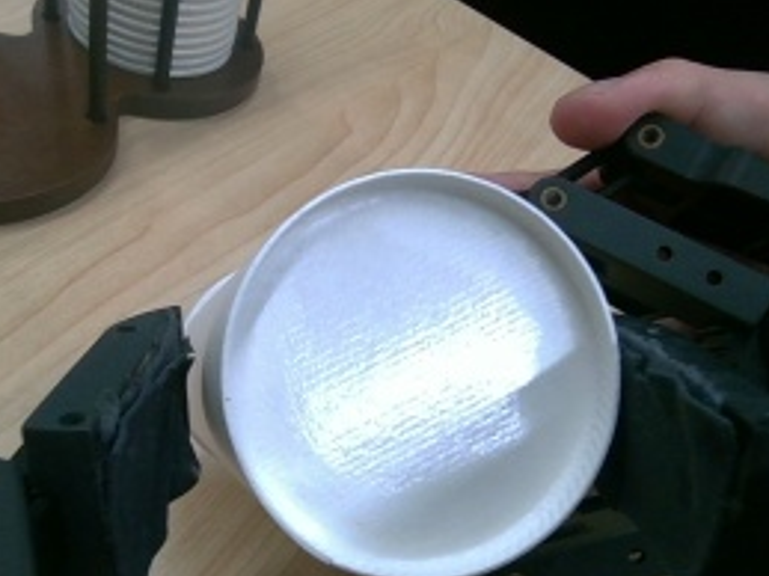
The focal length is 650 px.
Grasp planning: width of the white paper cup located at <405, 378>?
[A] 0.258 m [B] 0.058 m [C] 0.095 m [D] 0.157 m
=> B
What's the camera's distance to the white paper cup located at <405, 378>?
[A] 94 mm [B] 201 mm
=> A
